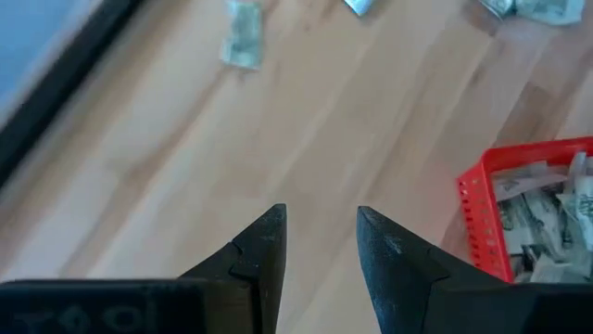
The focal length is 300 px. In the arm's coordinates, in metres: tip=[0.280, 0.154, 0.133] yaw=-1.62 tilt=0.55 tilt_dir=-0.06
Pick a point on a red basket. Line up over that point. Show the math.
Red basket: at (505, 158)
Spot straight below the gripper: (311, 226)
Offset right in the image ~ 0.135 m
Offset up in the image ~ 0.047 m
Image right, in the arm's axes = (cos(yaw), sin(yaw)) = (cos(-1.62), sin(-1.62)) = (-0.049, -0.999)
Image up, in the arm's axes = (-sin(yaw), cos(yaw)) = (0.999, -0.049)
Move = offset right * image right + offset up * image up = 0.135 * (-0.049, -0.999) + 0.047 * (0.999, -0.049) = (0.040, -0.137) m
Target = tip + move = (0.280, 0.154) + (0.040, -0.137) = (0.320, 0.017) m
Distance to move = sqrt(0.040**2 + (-0.137)**2) = 0.143 m
Lined up already (within 0.02 m)? 0.143 >= 0.02, so no
